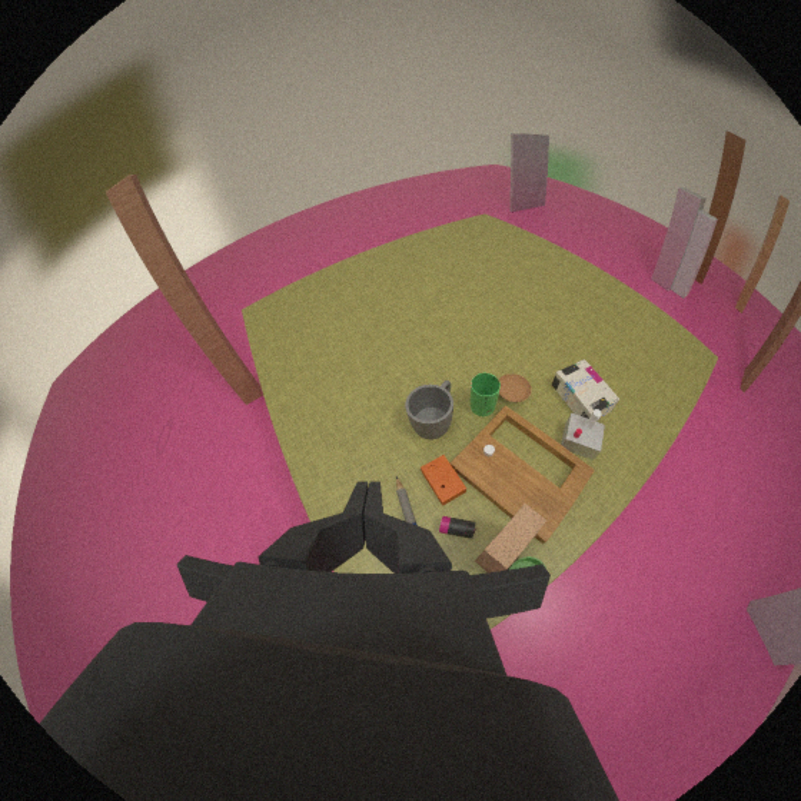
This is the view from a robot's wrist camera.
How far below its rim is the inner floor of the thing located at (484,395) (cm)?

6 cm

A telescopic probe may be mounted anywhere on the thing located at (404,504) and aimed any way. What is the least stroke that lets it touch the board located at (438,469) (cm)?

4 cm

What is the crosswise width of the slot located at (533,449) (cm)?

5 cm

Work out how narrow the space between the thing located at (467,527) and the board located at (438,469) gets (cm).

2 cm

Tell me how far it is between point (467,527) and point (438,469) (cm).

10 cm

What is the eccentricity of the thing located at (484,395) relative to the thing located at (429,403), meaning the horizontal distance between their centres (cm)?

10 cm

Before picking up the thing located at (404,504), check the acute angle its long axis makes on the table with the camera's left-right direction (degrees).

74 degrees

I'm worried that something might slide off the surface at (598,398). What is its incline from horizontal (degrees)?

0 degrees

